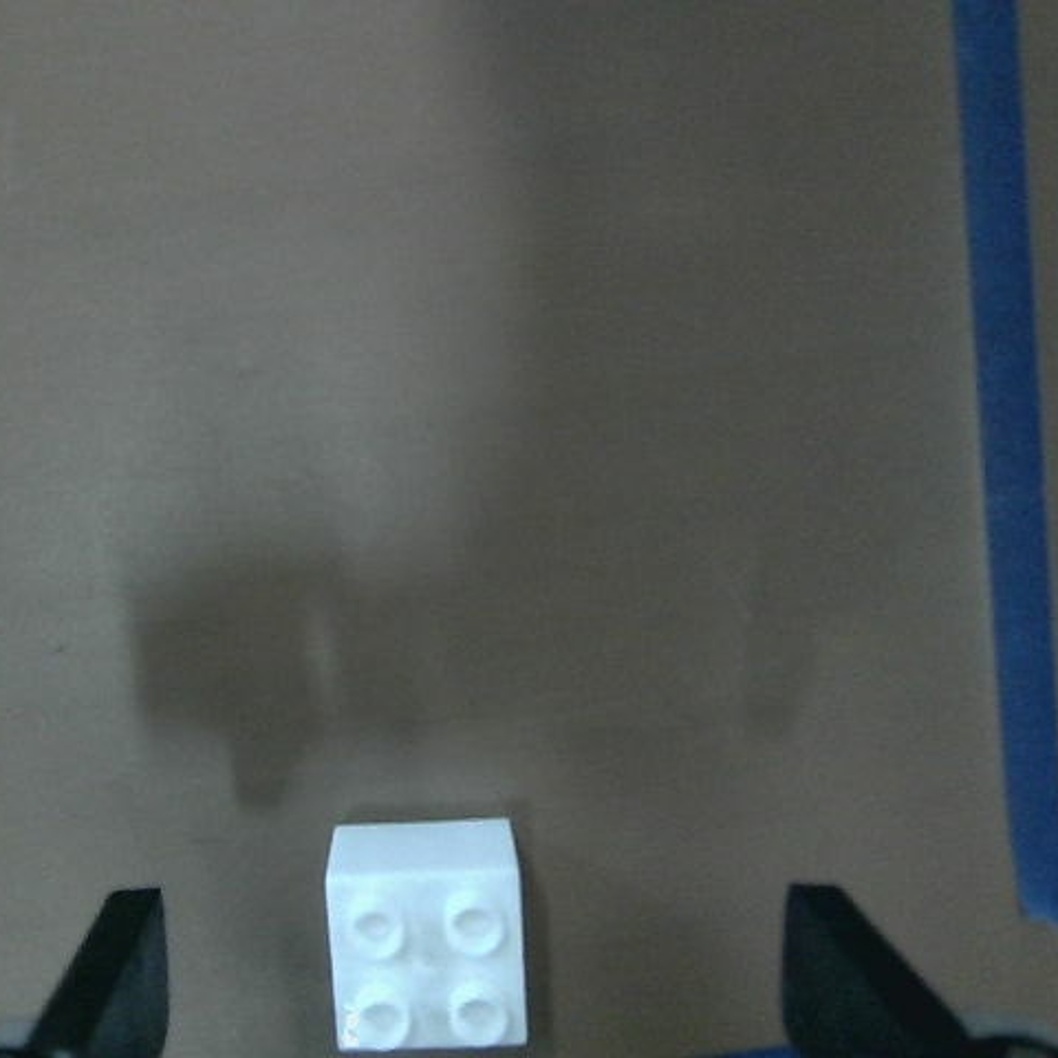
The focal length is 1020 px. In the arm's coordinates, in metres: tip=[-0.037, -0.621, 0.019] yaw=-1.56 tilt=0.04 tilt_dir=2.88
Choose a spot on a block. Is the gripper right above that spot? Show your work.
Block: pixel (426, 933)
Where the gripper would land: (475, 859)
Error right in the image ~ -0.009 m
Error up in the image ~ -0.013 m
Image right, in the arm's axes = (cos(yaw), sin(yaw)) = (cos(-1.56), sin(-1.56)) = (0.011, -1.000)
Image up, in the arm's axes = (-sin(yaw), cos(yaw)) = (1.000, 0.011)
Move = error right * image right + error up * image up = -0.009 * (0.011, -1.000) + (-0.013) * (1.000, 0.011) = (-0.013, 0.009) m
Goal = tip + move = (-0.037, -0.621) + (-0.013, 0.009) = (-0.050, -0.612) m
Length of the move = sqrt((-0.013)**2 + 0.009**2) = 0.016 m
Lined up (within 0.02 m)? 0.016 < 0.02, so yes
